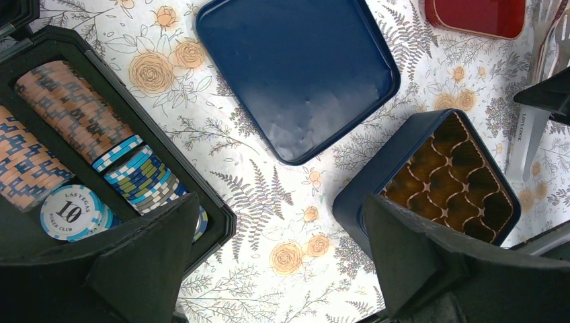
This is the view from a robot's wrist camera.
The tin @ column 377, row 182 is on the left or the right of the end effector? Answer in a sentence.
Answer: Relative to the end effector, the tin @ column 377, row 182 falls on the right.
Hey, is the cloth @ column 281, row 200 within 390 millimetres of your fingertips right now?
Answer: yes
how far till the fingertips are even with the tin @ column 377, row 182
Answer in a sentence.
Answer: The approach depth from the fingertips to the tin @ column 377, row 182 is about 102 millimetres.
